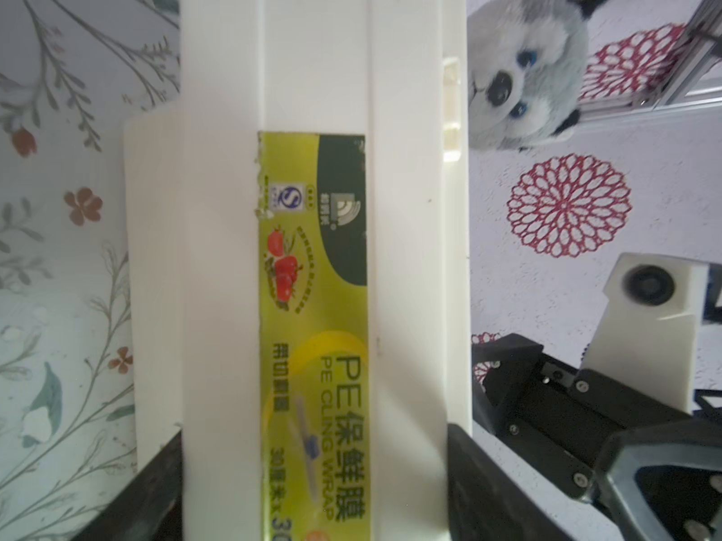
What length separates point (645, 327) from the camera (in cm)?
18.6

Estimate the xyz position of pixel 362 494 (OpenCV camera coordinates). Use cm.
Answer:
(0.0, 5.2, 7.6)

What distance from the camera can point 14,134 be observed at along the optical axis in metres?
0.111

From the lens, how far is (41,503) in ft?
0.414

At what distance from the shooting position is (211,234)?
0.216ft

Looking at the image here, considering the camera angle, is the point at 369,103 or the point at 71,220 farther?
the point at 71,220

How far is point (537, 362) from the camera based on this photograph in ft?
0.689

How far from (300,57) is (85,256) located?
0.146 metres

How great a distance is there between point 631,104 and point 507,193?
242mm

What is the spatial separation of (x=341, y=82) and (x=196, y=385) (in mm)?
76

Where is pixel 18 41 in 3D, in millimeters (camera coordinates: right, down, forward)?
(-143, -91, 110)

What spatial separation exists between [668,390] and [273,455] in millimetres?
213

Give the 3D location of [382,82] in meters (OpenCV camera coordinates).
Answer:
(0.005, -0.043, 0.075)

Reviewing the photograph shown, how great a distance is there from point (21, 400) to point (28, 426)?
1.2 cm

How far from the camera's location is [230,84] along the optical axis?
6.7 centimetres

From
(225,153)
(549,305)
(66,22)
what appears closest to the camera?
(225,153)

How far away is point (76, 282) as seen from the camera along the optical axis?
134 millimetres

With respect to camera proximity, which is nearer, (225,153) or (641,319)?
(225,153)

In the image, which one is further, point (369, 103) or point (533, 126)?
point (533, 126)

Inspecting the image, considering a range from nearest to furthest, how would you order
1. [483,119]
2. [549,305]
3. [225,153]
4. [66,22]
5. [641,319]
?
[225,153]
[66,22]
[641,319]
[483,119]
[549,305]

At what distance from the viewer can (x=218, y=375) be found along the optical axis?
0.223 feet

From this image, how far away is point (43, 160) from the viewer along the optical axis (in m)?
0.120

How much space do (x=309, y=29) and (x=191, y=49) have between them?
28 millimetres
